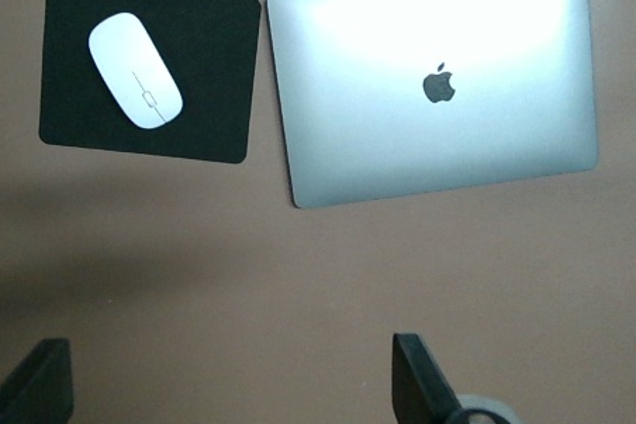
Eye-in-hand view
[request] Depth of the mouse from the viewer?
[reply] About 50.7 cm from the camera.
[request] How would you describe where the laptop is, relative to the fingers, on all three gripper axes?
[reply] 17.0 cm right, 8.9 cm up and 37.0 cm forward, relative to the hand.
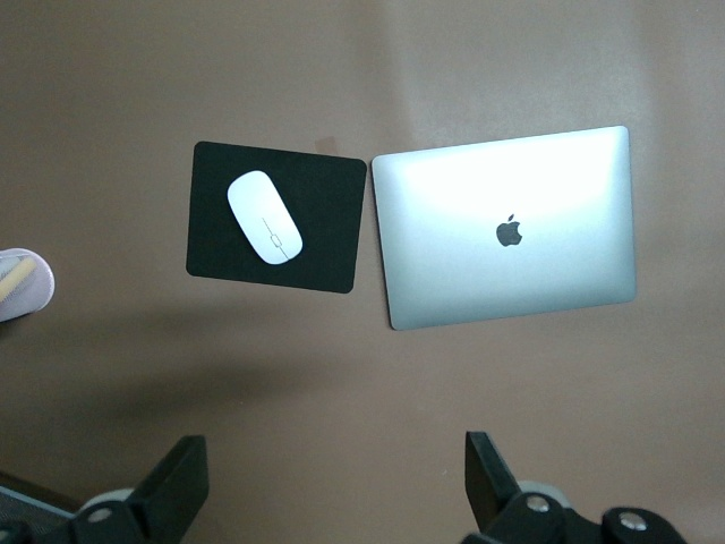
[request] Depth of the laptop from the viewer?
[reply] About 52.4 cm from the camera.
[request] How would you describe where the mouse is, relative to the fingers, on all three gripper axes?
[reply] 11.5 cm left, 11.2 cm up and 35.2 cm forward, relative to the hand.
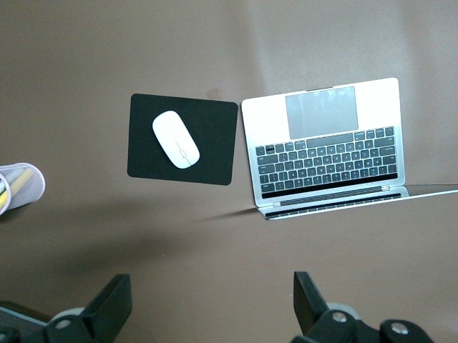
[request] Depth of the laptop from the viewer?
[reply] About 53.7 cm from the camera.
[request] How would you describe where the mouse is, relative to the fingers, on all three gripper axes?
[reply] 9.6 cm left, 10.0 cm up and 36.2 cm forward, relative to the hand.
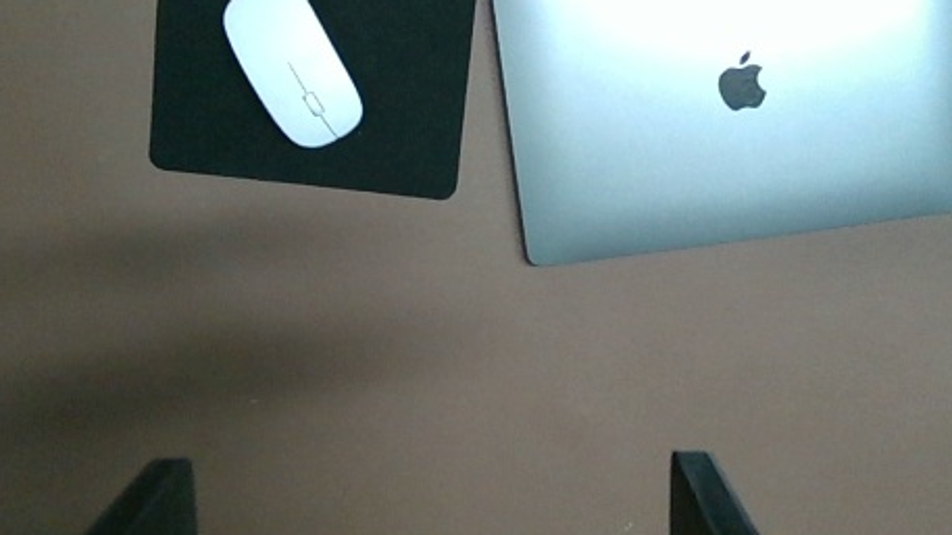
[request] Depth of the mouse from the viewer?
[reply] About 50.6 cm from the camera.
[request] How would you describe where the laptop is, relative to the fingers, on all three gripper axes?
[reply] 17.3 cm right, 9.0 cm up and 37.0 cm forward, relative to the hand.
